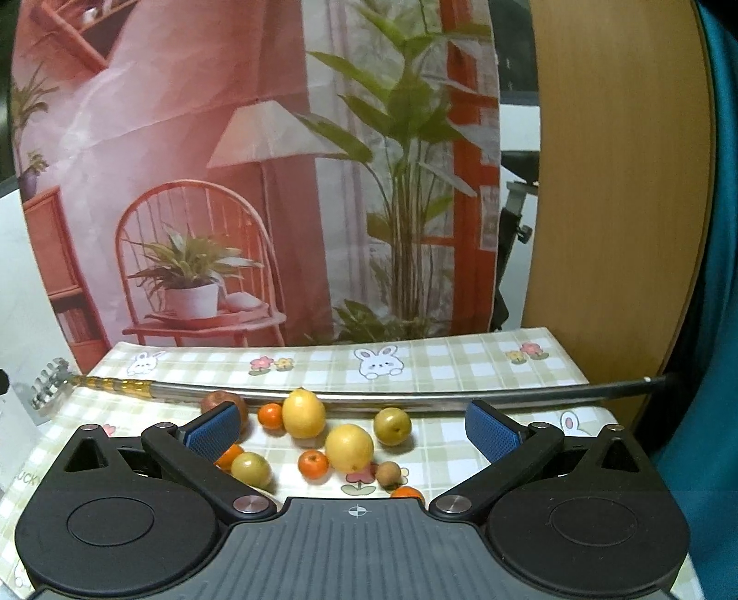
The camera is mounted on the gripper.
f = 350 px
Judging by the image, how wide do you think the yellow-green fruit @ 303,413 is? (in m) Tell me briefly.

Around 0.05 m across.

